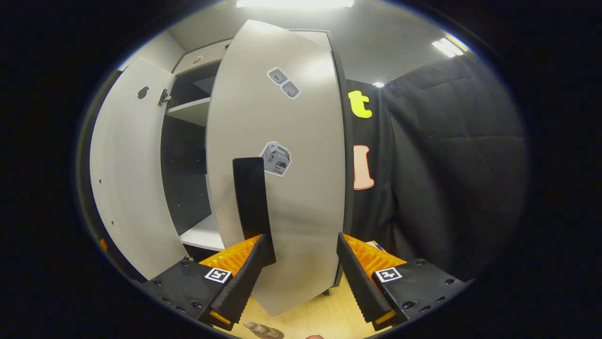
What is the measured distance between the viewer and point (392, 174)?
923mm

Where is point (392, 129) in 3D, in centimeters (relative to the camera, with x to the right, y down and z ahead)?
(68.0, -36.3, 90.8)

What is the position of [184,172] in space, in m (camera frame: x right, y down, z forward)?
(-0.447, -0.003, 0.447)

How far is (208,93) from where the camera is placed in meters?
0.513

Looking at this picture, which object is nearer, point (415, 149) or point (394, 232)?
point (415, 149)

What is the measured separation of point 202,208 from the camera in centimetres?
55.1

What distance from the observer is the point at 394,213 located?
864 millimetres

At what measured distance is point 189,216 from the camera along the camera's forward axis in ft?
1.446

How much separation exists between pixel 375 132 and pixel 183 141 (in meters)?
1.129

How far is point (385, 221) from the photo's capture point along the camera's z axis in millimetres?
895

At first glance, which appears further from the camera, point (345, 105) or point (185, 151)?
point (185, 151)

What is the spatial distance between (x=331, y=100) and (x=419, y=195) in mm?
848

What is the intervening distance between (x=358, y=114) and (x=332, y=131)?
832 millimetres

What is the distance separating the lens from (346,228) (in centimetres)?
28.6

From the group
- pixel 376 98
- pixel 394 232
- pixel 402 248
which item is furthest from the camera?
pixel 376 98

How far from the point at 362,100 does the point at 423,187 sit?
821 mm

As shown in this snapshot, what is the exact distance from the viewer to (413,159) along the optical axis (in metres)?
0.740

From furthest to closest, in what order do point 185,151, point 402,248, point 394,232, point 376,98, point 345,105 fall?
point 376,98 > point 394,232 > point 402,248 > point 185,151 > point 345,105

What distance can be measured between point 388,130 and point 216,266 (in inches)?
47.16

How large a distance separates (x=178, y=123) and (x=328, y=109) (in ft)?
1.744

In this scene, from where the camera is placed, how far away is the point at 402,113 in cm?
78.0

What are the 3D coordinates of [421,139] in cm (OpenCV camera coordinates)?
(73.5, -22.7, 66.2)

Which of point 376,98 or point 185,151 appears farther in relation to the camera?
point 376,98
